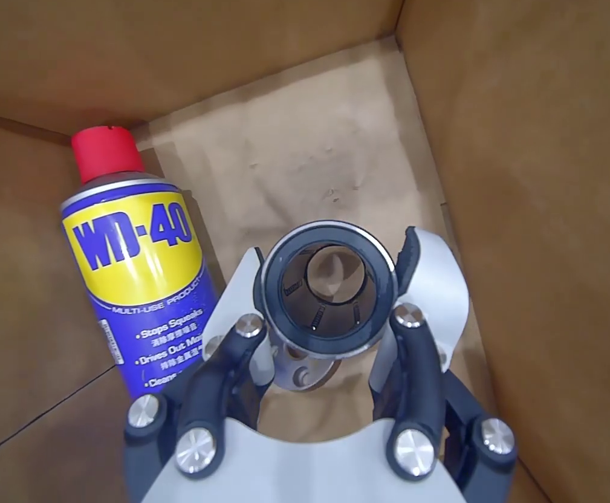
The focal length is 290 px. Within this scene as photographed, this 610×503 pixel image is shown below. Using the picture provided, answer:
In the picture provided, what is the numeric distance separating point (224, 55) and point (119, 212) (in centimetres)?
9.9

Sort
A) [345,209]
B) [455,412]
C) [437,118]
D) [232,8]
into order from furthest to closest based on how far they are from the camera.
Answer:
[345,209] > [437,118] > [232,8] > [455,412]

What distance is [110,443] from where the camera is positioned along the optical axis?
0.491ft

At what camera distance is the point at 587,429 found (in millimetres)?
101

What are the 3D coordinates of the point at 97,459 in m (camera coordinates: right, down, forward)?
(-0.105, 0.105, 0.141)

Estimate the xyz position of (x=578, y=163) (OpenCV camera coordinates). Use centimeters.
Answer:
(7.8, -2.5, 7.5)

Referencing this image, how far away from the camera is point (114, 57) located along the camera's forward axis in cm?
13.0

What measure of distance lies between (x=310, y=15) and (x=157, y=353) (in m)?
0.187

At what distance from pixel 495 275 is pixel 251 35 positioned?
17.8 cm

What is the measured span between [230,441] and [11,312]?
5.19 inches

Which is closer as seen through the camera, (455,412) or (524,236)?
(455,412)

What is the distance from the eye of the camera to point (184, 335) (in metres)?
0.152

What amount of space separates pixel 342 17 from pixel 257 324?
16.2cm

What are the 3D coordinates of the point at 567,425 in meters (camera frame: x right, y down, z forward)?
(0.116, 0.077, 0.114)

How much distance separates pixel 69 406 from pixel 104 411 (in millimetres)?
21

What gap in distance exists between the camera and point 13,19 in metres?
0.093

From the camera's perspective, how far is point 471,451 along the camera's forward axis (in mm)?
64

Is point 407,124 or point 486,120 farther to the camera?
point 407,124

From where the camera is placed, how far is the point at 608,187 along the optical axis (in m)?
0.068

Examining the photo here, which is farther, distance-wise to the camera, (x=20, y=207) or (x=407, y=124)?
(x=407, y=124)

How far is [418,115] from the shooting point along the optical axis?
18.0cm

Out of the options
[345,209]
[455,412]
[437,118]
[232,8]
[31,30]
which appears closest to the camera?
[455,412]

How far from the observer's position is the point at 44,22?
0.327 ft
